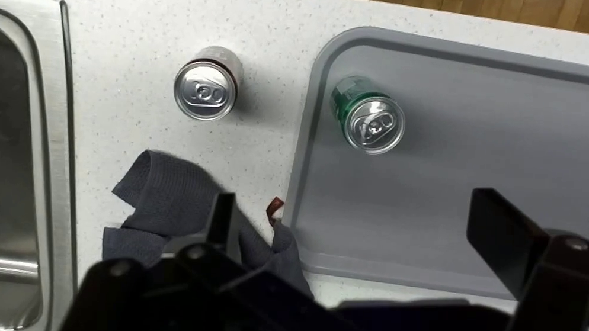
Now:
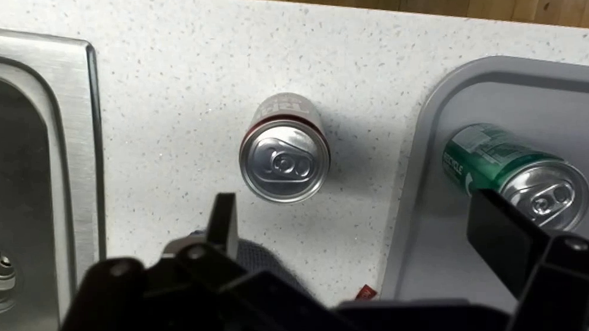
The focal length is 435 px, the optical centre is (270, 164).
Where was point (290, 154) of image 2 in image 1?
[209, 86]
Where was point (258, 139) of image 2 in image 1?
[187, 74]
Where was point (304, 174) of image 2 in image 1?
[218, 101]
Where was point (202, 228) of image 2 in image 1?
[152, 150]
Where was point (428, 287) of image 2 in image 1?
[321, 199]
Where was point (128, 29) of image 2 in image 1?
out of view
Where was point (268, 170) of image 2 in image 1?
[193, 97]
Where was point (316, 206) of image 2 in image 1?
[239, 135]
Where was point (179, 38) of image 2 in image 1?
out of view
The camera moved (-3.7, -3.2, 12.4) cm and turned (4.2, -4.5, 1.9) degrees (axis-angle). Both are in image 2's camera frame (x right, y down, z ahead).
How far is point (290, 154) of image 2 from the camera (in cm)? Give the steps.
In image 1: (209, 86)
Lens distortion: small
Without the rotation = (209, 86) rotated by (-4.2, 4.5, -1.9) degrees = (242, 121)
Disparity in x = 242 - 290 = -48 px
Pixels from centre = 242 - 270 = -28 px
Depth = (focal length * move right - pixels from centre * move ahead) / disparity = (435 * (-3.7) - (-28) * 12.4) / (-48) = (-1609.5 - (-347.2)) / (-48) = -1262.3 / (-48) = 26.3 cm
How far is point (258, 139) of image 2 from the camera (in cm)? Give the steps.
In image 1: (187, 74)
Lens distortion: small
Without the rotation = (187, 74) rotated by (-4.2, 4.5, -1.9) degrees = (220, 110)
Disparity in x = 220 - 258 = -38 px
Pixels from centre = 220 - 270 = -50 px
Depth = (focal length * move right - pixels from centre * move ahead) / disparity = (435 * (-3.7) - (-50) * 12.4) / (-38) = (-1609.5 - (-620)) / (-38) = -989.5 / (-38) = 26.0 cm
